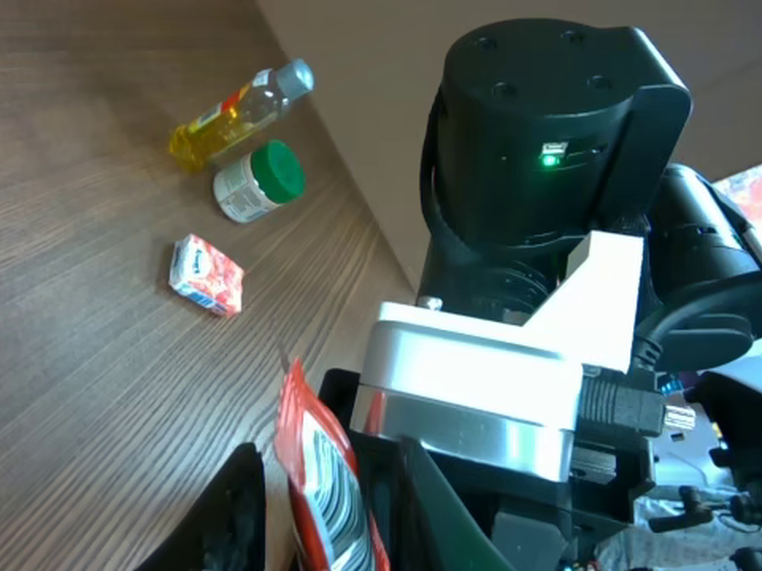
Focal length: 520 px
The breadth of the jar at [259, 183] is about 6 cm.
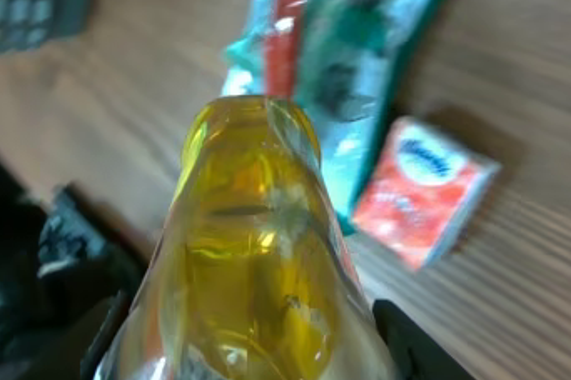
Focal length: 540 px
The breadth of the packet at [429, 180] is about 5 cm.
